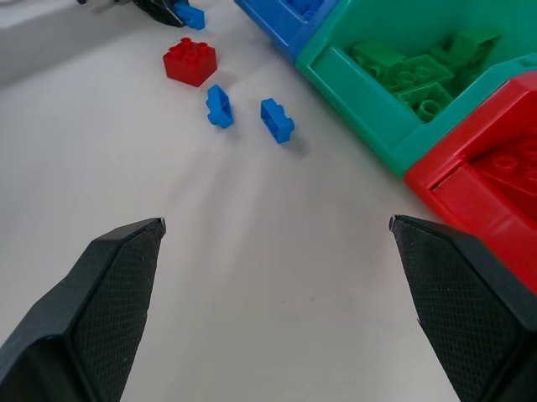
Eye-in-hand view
what is distance of the blue block near (280, 126) to the camera
Report lengths in millimetres. Leave out the unit. Answer: 219
How long is it, the blue block near (280, 126), in millimetres? Leave out the unit. Answer: 34
need width of the red block near (190, 60)
Report lengths in millimetres. Leave out the unit. Answer: 40
Could you tell me how far apart the green block near (384, 125) and the red block near (190, 60) really are, in millimetres? Leave out the unit. Answer: 153
